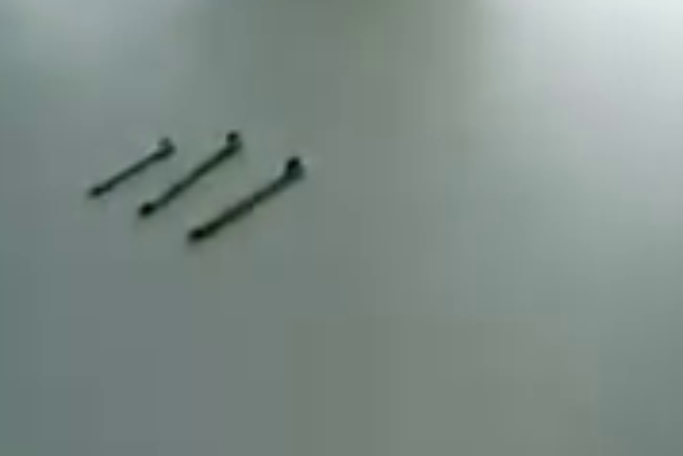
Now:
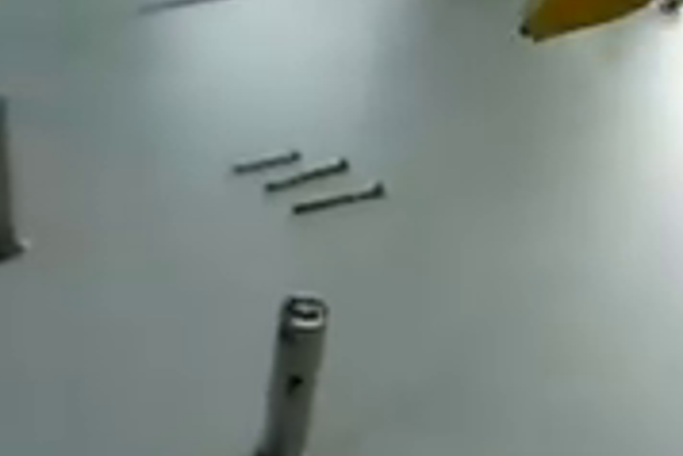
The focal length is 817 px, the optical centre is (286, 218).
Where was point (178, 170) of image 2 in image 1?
[14, 217]
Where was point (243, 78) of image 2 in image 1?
[65, 45]
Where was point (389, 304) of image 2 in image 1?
[368, 356]
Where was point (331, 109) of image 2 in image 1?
[188, 57]
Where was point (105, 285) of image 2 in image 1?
out of view
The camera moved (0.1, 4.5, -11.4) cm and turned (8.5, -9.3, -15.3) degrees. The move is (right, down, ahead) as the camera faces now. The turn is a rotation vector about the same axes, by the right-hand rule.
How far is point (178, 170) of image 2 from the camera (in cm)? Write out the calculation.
Same point in image 1: (14, 217)
Lens distortion: too large to triangulate
Depth by eye ≈ 39.8 cm
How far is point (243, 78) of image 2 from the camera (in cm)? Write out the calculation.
Same point in image 1: (65, 45)
Lens distortion: too large to triangulate
Depth by eye ≈ 50.7 cm
